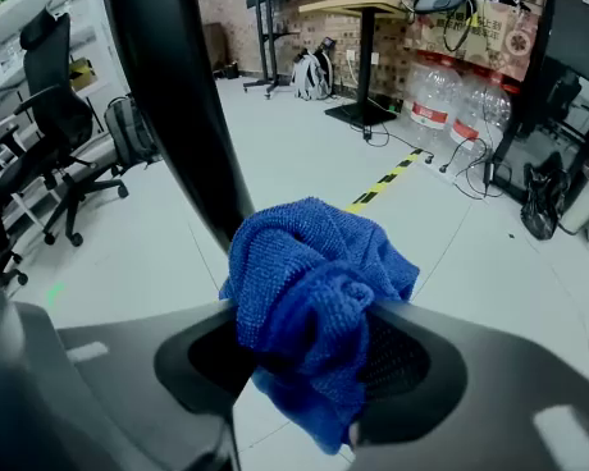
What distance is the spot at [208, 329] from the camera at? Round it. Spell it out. seven centimetres
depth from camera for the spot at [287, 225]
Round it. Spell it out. nine centimetres
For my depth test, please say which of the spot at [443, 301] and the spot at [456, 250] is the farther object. the spot at [456, 250]
